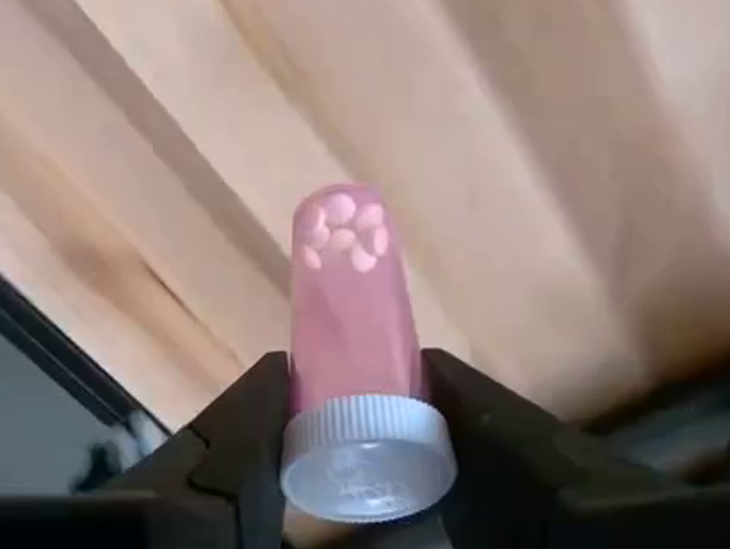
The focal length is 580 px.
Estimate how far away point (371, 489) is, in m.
0.082
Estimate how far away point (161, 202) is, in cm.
20.4
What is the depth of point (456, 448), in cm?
8.4
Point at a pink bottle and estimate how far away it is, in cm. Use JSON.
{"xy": [369, 455], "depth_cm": 7.7}
